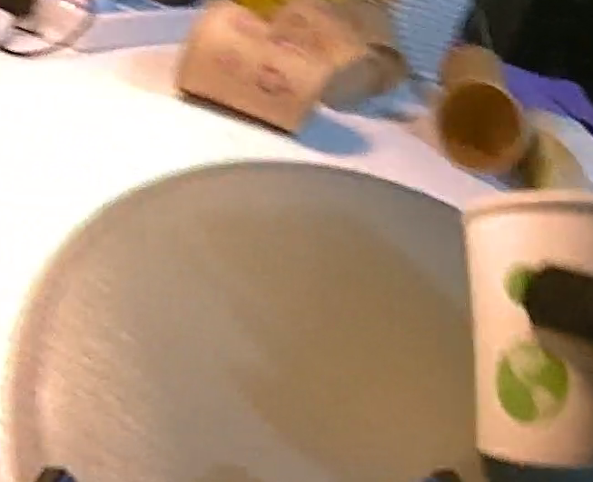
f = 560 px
<question>If I'm looking through this camera, how far away is the point at x=315, y=242?</question>
<answer>0.257 m</answer>
<question>farther from camera: the point at x=172, y=341 or the point at x=435, y=25?</question>
<answer>the point at x=435, y=25</answer>
<question>I want to know how far the point at x=419, y=44 is from the camera.</question>
<answer>0.554 m</answer>
<question>whats closer to the camera the point at x=331, y=272 or the point at x=528, y=51</question>
<answer>the point at x=331, y=272</answer>
